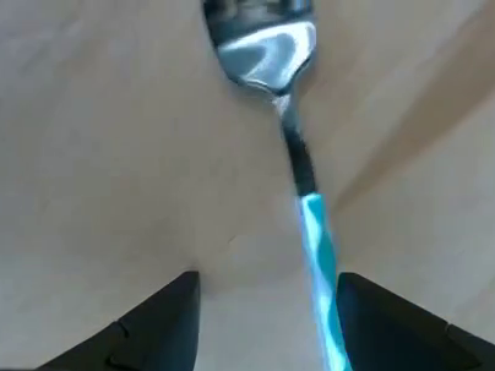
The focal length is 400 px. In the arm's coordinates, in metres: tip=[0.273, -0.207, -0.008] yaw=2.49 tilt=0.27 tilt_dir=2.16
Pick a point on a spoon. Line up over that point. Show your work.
Spoon: at (260, 29)
Going straight down, the gripper lands at: (262, 267)
Error right in the image: about -0.003 m
Error up in the image: about 0.066 m
Image right, in the arm's axes = (cos(yaw), sin(yaw)) = (cos(2.49), sin(2.49)) = (-0.795, 0.606)
Image up, in the arm's axes = (-sin(yaw), cos(yaw)) = (-0.606, -0.795)
Move = error right * image right + error up * image up = -0.003 * (-0.795, 0.606) + 0.066 * (-0.606, -0.795) = (-0.038, -0.054) m
Target = tip + move = (0.273, -0.207) + (-0.038, -0.054) = (0.235, -0.261) m
Distance to move = sqrt((-0.038)^2 + (-0.054)^2) = 0.066 m
Already lined up (within 0.02 m)? 0.066 >= 0.02, so no
